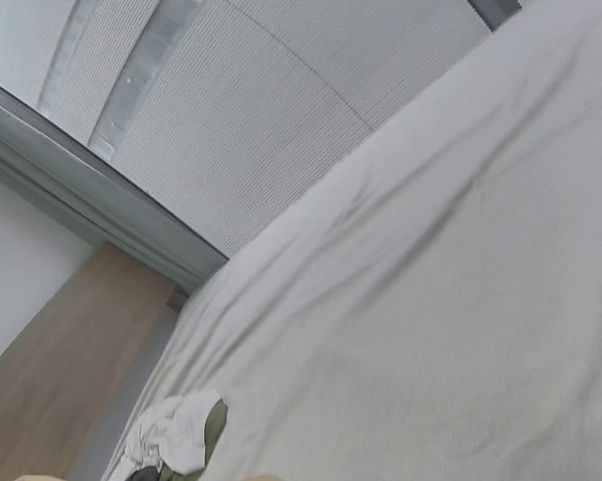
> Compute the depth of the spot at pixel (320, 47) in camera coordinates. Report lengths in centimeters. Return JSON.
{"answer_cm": 107.0}
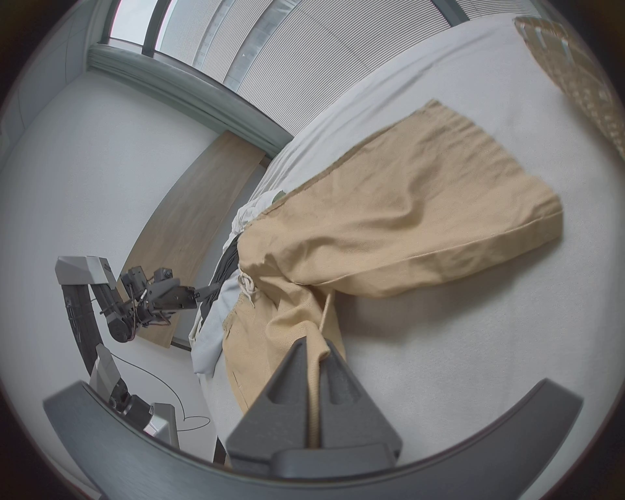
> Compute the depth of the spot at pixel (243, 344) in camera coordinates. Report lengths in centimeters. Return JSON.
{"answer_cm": 24.9}
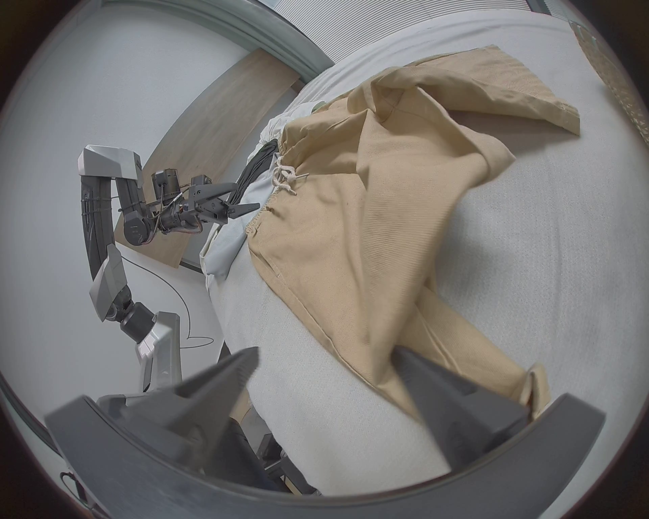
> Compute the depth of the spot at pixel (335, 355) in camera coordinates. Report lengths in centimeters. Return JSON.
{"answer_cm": 12.2}
